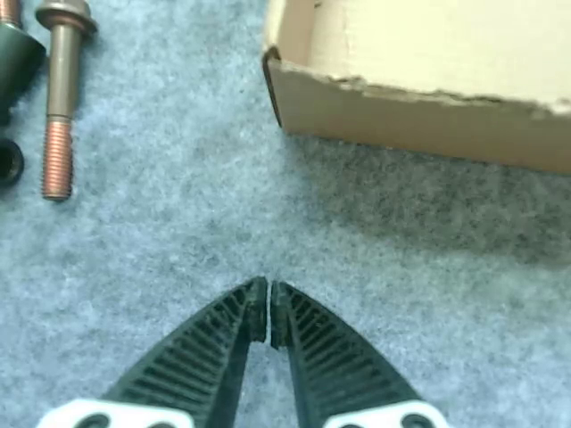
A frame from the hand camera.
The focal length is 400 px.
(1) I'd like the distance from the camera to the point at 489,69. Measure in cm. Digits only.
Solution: 14.6
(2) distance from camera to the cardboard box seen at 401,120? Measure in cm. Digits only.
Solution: 11.3
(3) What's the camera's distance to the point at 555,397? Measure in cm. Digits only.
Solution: 13.1
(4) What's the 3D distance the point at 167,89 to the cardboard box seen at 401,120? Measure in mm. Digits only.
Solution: 89
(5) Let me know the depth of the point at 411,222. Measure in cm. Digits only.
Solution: 14.1
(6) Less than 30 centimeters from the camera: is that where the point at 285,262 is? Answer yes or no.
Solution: yes
